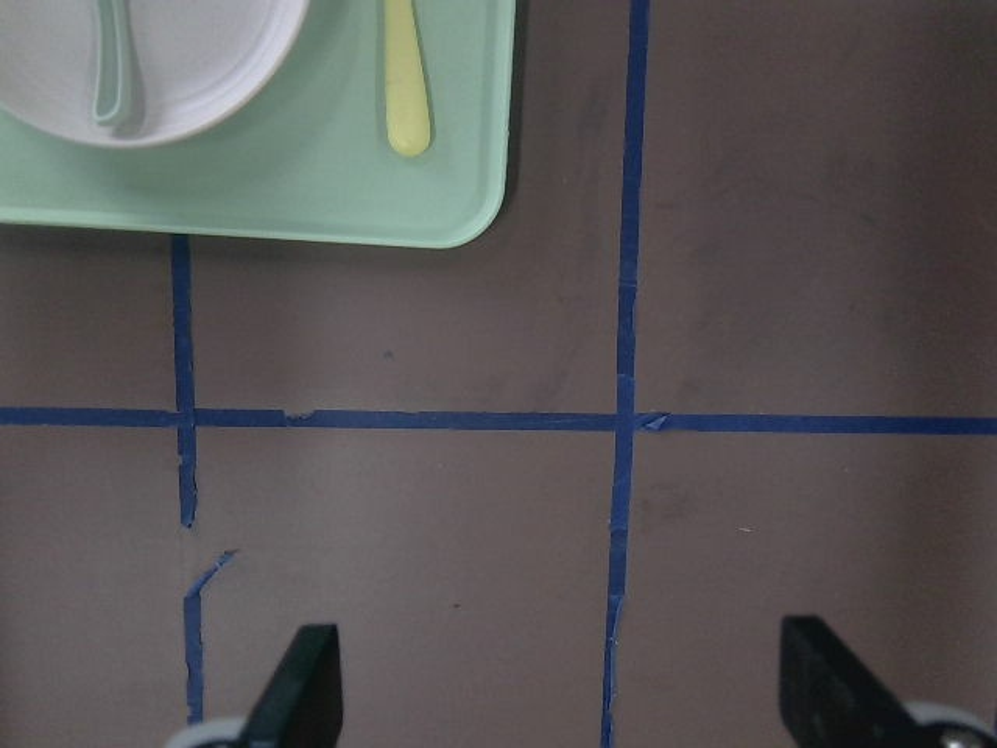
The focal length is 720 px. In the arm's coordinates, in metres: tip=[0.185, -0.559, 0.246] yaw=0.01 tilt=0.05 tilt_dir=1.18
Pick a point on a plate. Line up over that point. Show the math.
Plate: at (206, 53)
Where the gripper would land: (518, 455)
Error right in the picture ≈ -0.158 m
Error up in the picture ≈ 0.218 m
Picture right, in the arm's axes = (cos(yaw), sin(yaw)) = (cos(0.01), sin(0.01)) = (1.000, 0.010)
Picture up, in the arm's axes = (-sin(yaw), cos(yaw)) = (-0.010, 1.000)
Move = error right × picture right + error up × picture up = -0.158 × (1.000, 0.010) + 0.218 × (-0.010, 1.000) = (-0.160, 0.216) m
New position = tip + move = (0.185, -0.559) + (-0.160, 0.216) = (0.025, -0.343) m
Length of the move = √((-0.160)² + 0.216²) = 0.269 m
Lined up before the move (within 0.02 m)? 0.269 ≥ 0.02, so no
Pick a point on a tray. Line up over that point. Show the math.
Tray: at (302, 164)
Where the gripper would land: (518, 455)
Error right in the picture ≈ -0.111 m
Error up in the picture ≈ 0.160 m
Picture right, in the arm's axes = (cos(yaw), sin(yaw)) = (cos(0.01), sin(0.01)) = (1.000, 0.010)
Picture up, in the arm's axes = (-sin(yaw), cos(yaw)) = (-0.010, 1.000)
Move = error right × picture right + error up × picture up = -0.111 × (1.000, 0.010) + 0.160 × (-0.010, 1.000) = (-0.113, 0.159) m
New position = tip + move = (0.185, -0.559) + (-0.113, 0.159) = (0.072, -0.400) m
Length of the move = √((-0.113)² + 0.159²) = 0.195 m
Lined up before the move (within 0.02 m)? 0.195 ≥ 0.02, so no
